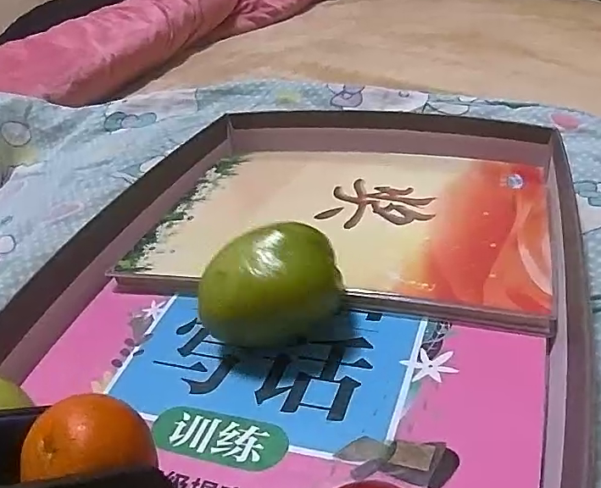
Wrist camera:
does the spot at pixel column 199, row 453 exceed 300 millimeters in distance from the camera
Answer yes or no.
no

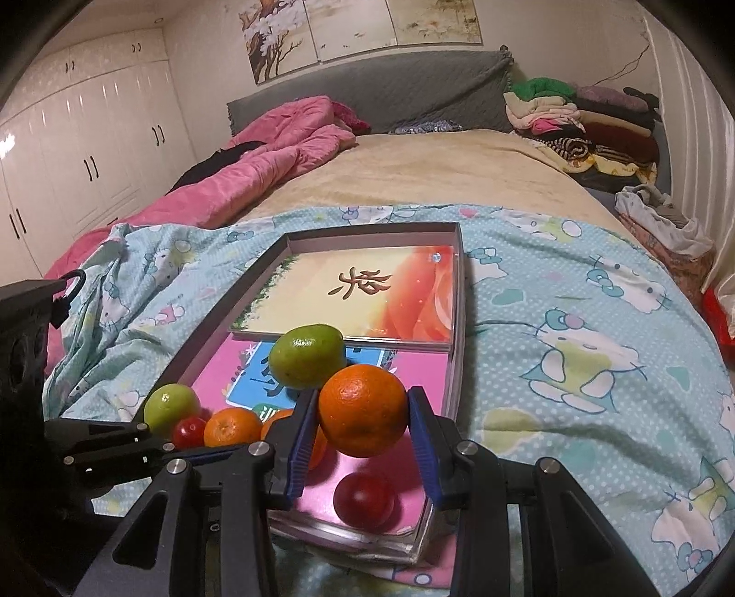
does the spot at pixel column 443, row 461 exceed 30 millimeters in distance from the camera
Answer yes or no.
yes

